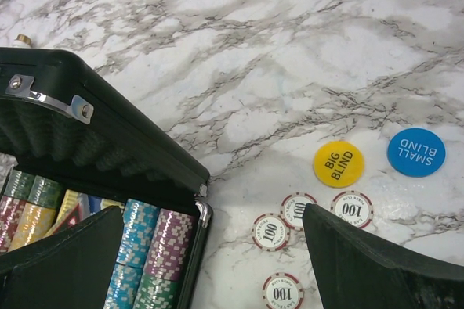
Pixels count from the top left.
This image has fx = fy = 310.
(1) how much further does the gripper need to advance to be level with the blue disc at column 416, row 151
Measure in cm.
Solution: 12.7
(2) The blue disc at column 416, row 151 sideways from the fingers: how far (cm)? Count right as positive.
Solution: +19.6
(3) What distance lies between the yellow disc at column 338, row 162 and the tips of the gripper (cm)?
Solution: 21.6
